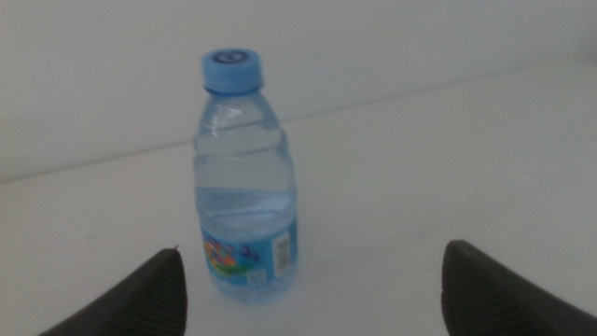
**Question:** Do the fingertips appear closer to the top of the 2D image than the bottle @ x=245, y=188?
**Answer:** No

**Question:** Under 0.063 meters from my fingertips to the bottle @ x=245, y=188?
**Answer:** No

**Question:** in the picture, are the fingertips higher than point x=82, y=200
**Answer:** No

